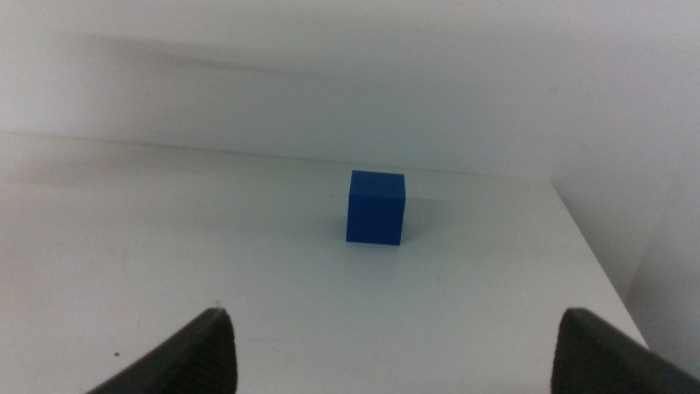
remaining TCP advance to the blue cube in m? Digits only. 0.339
